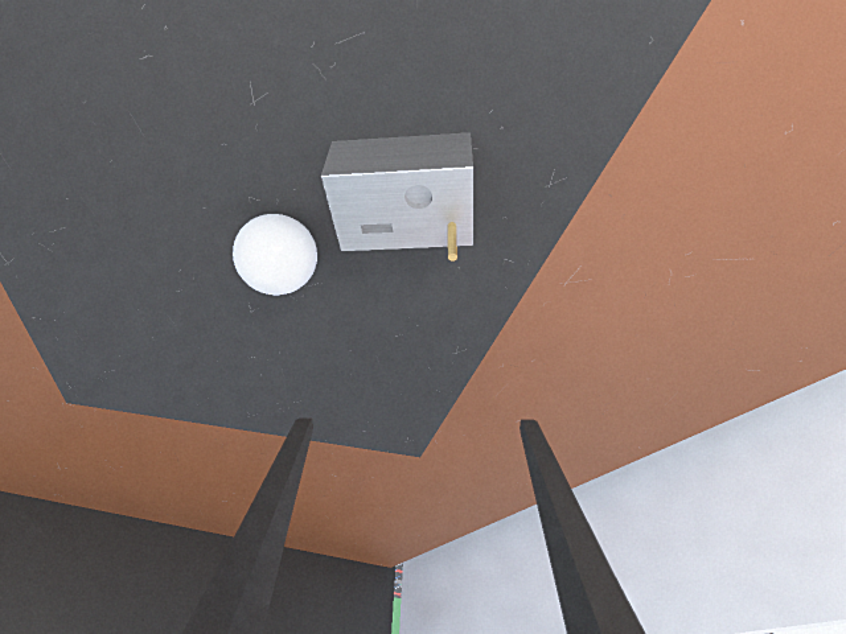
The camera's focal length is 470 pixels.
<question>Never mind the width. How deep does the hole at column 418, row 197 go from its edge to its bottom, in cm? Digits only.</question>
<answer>0.5</answer>
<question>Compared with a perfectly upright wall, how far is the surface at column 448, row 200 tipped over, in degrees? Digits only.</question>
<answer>90</answer>
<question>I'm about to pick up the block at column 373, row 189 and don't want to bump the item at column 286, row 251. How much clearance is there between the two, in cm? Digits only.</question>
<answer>2.4</answer>
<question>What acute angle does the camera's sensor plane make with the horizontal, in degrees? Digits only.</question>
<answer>48</answer>
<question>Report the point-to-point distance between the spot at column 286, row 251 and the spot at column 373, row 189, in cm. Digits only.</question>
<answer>7.6</answer>
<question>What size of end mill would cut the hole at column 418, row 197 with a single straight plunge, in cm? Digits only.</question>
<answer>1.7</answer>
